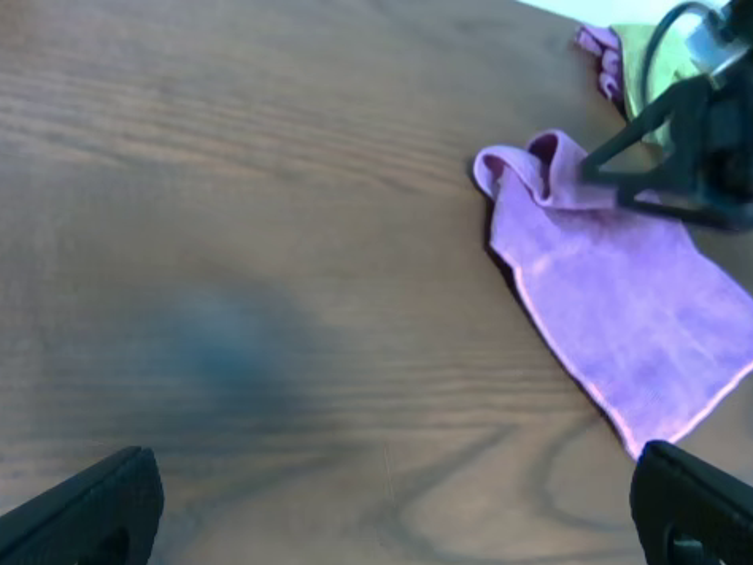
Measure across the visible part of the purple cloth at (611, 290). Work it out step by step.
True size ≈ 27.0 cm
Edge pixels: (482, 151), (717, 403)
Apparent size = √((717 − 482)² + (403 − 151)²) = 345 px
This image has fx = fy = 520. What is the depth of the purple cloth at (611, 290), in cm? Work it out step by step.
Depth = focal length × true size / apparent size = 520 × 27.0 / 345 = 40.7 cm
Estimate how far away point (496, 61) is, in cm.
54.8
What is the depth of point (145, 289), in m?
0.27
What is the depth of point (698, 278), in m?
0.48
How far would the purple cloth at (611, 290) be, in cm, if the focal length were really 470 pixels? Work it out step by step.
Depth = focal length × true size / apparent size = 470 × 27.0 / 345 = 36.8 cm
